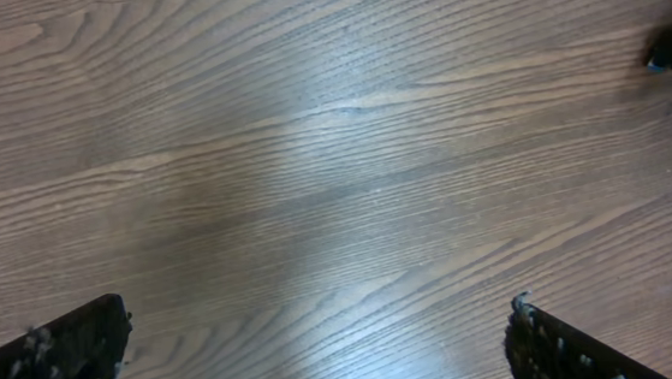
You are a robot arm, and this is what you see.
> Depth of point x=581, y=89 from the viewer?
~36.5 centimeters
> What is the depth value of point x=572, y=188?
~37.7 centimeters
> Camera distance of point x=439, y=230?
~36.5 centimeters
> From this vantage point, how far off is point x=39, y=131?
~31.0 centimeters
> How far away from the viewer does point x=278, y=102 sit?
~33.2 centimeters
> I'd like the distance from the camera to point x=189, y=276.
~34.1 centimeters
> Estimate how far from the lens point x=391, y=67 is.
~34.1 centimeters
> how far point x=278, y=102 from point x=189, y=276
~17.0 centimeters
